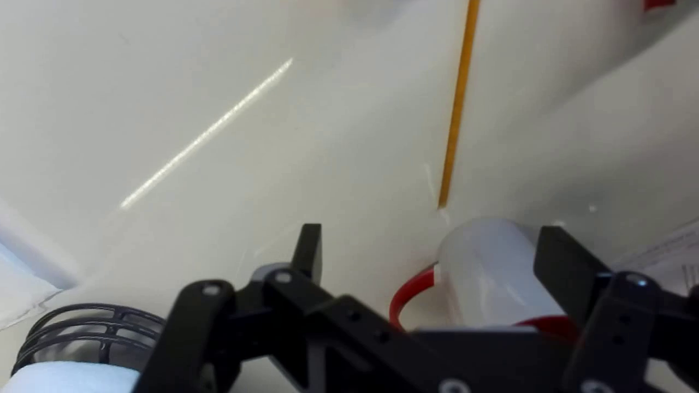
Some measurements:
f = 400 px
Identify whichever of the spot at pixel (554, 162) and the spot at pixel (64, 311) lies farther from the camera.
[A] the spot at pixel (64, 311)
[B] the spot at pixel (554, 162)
A
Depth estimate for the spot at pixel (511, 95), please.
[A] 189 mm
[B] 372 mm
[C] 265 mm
C
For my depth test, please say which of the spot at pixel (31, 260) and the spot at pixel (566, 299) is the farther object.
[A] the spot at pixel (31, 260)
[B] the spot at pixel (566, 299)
A
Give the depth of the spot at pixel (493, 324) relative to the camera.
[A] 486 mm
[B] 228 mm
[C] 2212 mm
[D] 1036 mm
B
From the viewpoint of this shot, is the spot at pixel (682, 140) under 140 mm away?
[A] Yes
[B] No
B
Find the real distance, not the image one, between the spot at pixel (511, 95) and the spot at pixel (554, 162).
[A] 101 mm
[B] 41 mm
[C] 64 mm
C
